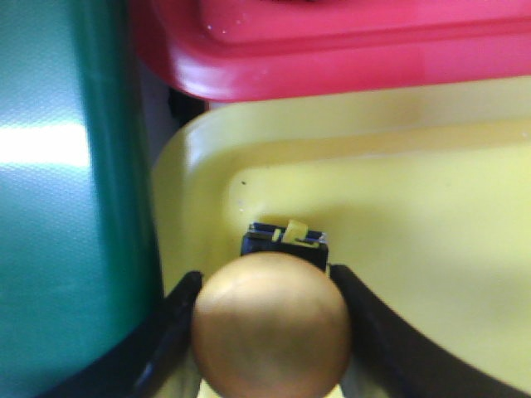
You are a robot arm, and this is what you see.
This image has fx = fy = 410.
What's the approach-axis offset to the glossy red tray at (220, 50) from the fingertips? Spell it out.

six centimetres

What lateral offset separates the glossy red tray at (220, 50) from the gripper's fingertips? Spell it out.

left: two centimetres

